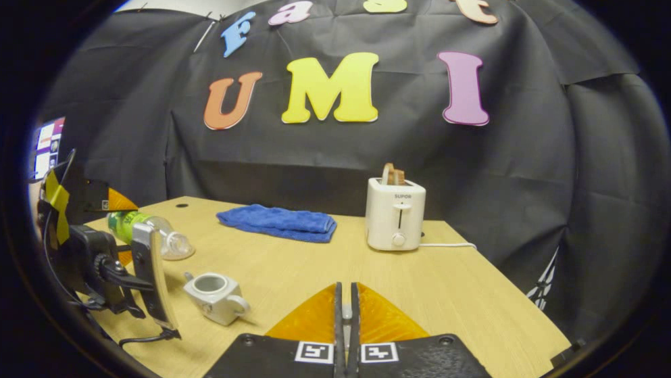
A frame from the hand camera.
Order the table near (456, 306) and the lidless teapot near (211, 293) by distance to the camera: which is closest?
It's the lidless teapot.
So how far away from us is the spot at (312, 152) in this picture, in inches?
Roughly 29 in from the viewpoint.
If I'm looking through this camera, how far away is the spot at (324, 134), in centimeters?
72 cm.
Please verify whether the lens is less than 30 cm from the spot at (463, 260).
no
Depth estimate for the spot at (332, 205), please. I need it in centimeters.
75 cm from the camera.
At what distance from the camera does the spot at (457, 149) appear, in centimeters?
58 cm.
